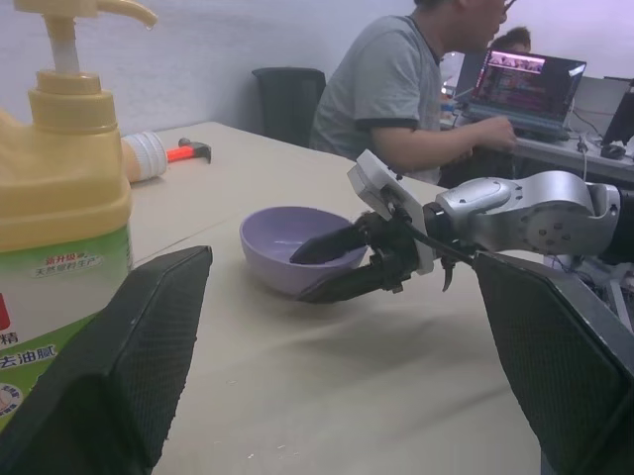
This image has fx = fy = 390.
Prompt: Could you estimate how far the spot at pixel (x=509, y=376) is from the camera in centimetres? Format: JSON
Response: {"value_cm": 8.4}

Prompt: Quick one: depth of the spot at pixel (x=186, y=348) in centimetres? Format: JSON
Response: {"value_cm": 8.4}

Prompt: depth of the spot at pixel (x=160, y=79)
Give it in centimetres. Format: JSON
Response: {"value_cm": 76.5}

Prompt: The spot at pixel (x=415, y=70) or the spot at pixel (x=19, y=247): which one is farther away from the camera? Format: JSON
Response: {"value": "spot at pixel (x=415, y=70)"}

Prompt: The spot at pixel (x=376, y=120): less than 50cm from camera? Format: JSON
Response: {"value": false}

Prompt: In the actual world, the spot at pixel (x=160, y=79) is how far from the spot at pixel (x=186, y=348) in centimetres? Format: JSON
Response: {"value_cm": 81.0}

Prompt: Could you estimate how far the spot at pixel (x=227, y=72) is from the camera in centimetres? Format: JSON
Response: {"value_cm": 89.8}

